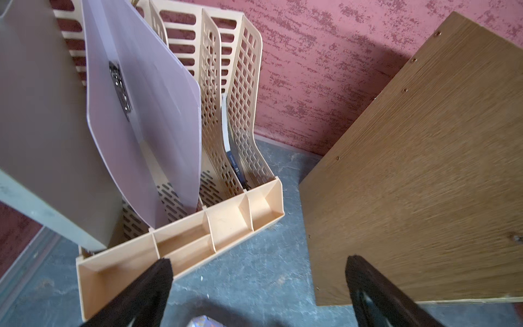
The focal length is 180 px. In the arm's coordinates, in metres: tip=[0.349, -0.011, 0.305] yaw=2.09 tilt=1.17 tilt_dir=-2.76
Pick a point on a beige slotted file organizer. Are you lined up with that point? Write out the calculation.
Beige slotted file organizer: at (215, 220)
Spot straight below the gripper: (207, 303)
Offset right in the picture ≈ -0.008 m (as if seen from straight overhead; perspective puts the point's pixel right of the landing spot)
Offset up in the picture ≈ 0.123 m
Picture right, in the arm's axes = (cos(yaw), sin(yaw)) = (cos(2.09), sin(2.09)) = (-0.496, 0.868)
Picture up, in the arm's axes = (-sin(yaw), cos(yaw)) = (-0.868, -0.496)
Move = offset right · picture right + offset up · picture up = -0.008 · (-0.496, 0.868) + 0.123 · (-0.868, -0.496) = (-0.103, -0.068) m
New position = tip + move = (0.349, -0.011) + (-0.103, -0.068) = (0.246, -0.079) m
Distance to move = √((-0.103)² + (-0.068)²) = 0.123 m
Lined up (within 0.02 m)? 0.123 ≥ 0.02, so no
